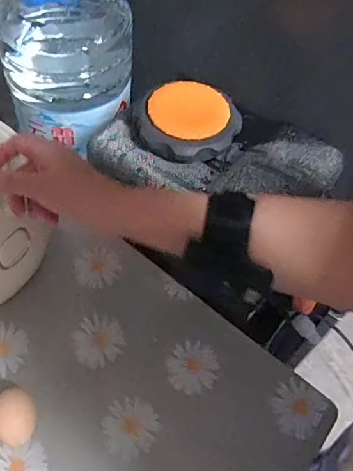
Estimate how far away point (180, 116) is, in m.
0.523
